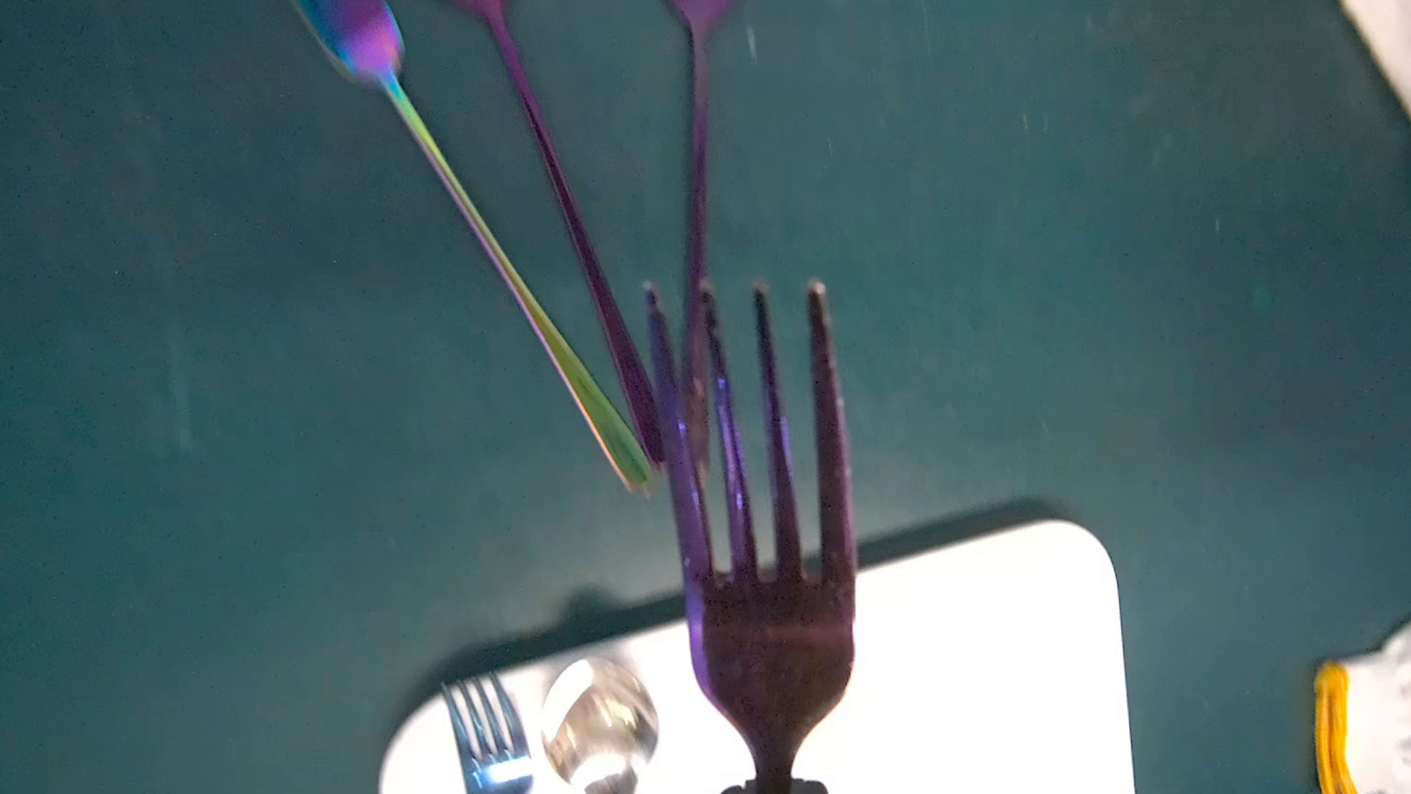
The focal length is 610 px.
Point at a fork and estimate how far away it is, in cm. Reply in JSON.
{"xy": [752, 671], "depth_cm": 9.3}
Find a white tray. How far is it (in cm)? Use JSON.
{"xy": [972, 763], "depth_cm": 29.1}
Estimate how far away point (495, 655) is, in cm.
23.3
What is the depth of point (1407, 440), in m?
0.340
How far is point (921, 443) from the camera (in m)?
0.267
